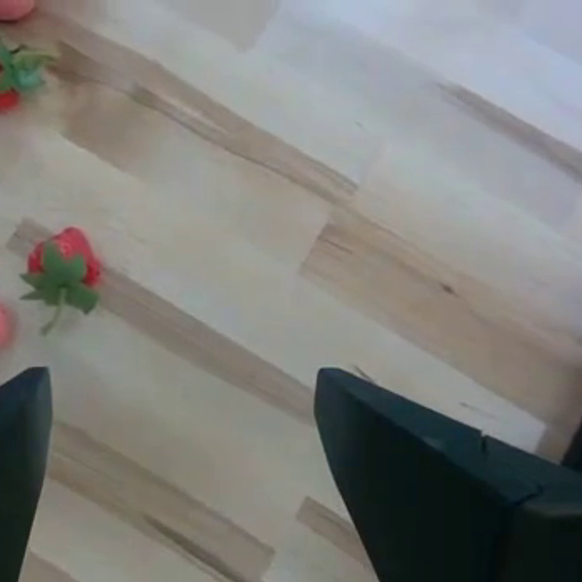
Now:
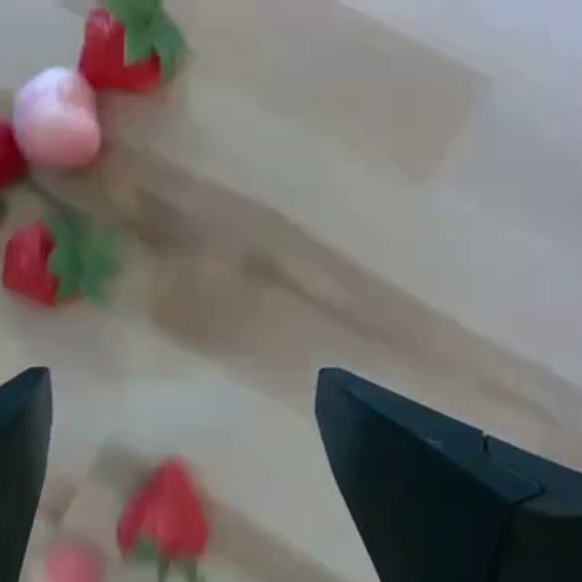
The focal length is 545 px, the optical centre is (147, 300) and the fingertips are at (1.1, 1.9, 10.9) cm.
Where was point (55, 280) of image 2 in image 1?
out of view
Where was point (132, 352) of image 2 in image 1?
[48, 153]
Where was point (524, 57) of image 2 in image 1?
out of view
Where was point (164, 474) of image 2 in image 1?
[65, 233]
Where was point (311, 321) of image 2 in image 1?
[179, 135]
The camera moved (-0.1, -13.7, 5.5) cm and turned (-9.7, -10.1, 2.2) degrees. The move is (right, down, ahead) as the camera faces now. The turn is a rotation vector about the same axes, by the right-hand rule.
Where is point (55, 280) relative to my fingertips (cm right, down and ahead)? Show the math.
Match in image 1: out of view, so can't triangulate
Depth ~ 18.1 cm
Right of the camera = (x - centre x) * depth / focal length = (55 - 147) * 18.1 / 545 = -3.1 cm
Down from the camera = (y - centre y) * depth / focal length = (280 - 300) * 18.1 / 545 = -0.7 cm
Offset = (right, down, depth) - fingertips = (-3.1, -0.7, 18.1) - (1.1, 1.9, 10.9) = (-4.2, -2.6, 7.2) cm
Between the fingers? no
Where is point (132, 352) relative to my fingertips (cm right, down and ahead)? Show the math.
Match in image 1: (48, 153)
Lens distortion: small
With the camera's turn undone = (48, 153) rotated by (9.7, 10.1, -2.2) degrees = (135, 54)
Shift in y = 54 - 352 = -298 px
Pixels from centre = 54 - 300 = -246 px
Depth = (focal length * move down - pixels from centre * move ahead) / shift = (545 * (-13.7) - (-246) * 5.5) / (-298) = (-7466.5 - (-1353)) / (-298) = -6113.5 / (-298) = 20.5 cm
Right of the camera = (x - centre x) * depth / focal length = (132 - 147) * 20.5 / 545 = -0.6 cm
Down from the camera = (y - centre y) * depth / focal length = (352 - 300) * 20.5 / 545 = 2.0 cm
Offset = (right, down, depth) - fingertips = (-0.6, 2.0, 20.5) - (1.1, 1.9, 10.9) = (-1.7, 0.1, 9.6) cm
Between the fingers? no
